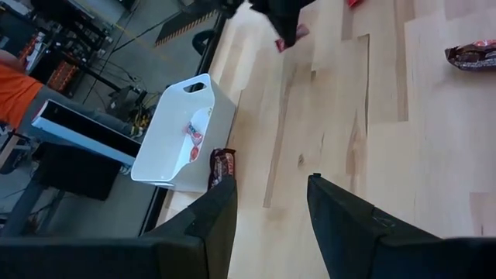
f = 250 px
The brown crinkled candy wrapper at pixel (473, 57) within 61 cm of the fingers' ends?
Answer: Yes
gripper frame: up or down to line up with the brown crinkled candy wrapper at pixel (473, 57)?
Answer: Up
